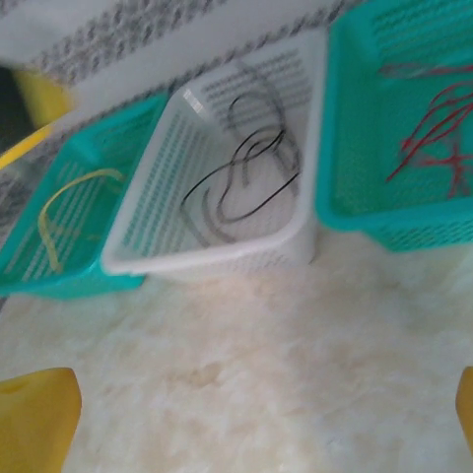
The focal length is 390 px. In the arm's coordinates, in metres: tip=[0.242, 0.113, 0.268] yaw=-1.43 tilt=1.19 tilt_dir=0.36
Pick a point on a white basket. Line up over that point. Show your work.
White basket: pixel (153, 240)
Going straight down, the gripper lands: below the image
Offset right in the image ~ -0.270 m
Offset up in the image ~ 0.287 m
Image right, in the arm's axes = (cos(yaw), sin(yaw)) = (cos(-1.43), sin(-1.43)) = (0.140, -0.990)
Image up, in the arm's axes = (-sin(yaw), cos(yaw)) = (0.990, 0.140)
Move = offset right * image right + offset up * image up = -0.270 * (0.140, -0.990) + 0.287 * (0.990, 0.140) = (0.246, 0.307) m
Goal = tip + move = (0.242, 0.113) + (0.246, 0.307) = (0.488, 0.420) m
Length of the move = sqrt(0.246**2 + 0.307**2) = 0.393 m
Lined up to begin with (within 0.02 m)? 0.393 >= 0.02, so no
